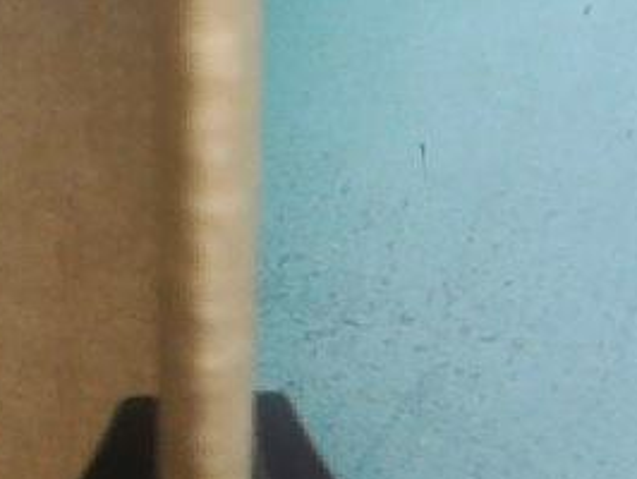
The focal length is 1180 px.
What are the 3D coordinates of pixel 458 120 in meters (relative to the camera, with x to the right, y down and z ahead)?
(0.054, -0.047, 0.470)

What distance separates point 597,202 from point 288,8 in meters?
0.15

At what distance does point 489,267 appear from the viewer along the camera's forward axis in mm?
447

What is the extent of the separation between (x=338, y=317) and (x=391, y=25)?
12.8 cm

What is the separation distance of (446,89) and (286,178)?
73mm

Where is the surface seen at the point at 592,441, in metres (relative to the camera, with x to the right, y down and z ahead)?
(0.092, 0.068, 0.421)

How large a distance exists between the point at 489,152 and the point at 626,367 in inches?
3.71

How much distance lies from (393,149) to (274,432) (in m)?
0.36

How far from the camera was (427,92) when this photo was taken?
47.6cm

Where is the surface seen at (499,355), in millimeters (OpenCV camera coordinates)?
(63, 41, 434)

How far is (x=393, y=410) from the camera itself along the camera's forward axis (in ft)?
1.41

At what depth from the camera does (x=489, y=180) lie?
1.509 ft

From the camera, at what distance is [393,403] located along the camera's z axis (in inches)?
16.90

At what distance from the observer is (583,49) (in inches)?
18.88

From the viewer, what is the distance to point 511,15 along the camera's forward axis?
0.49 meters

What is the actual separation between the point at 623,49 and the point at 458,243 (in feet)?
0.34

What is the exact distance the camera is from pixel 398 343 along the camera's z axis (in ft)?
1.44

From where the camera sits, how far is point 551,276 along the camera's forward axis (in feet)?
1.46
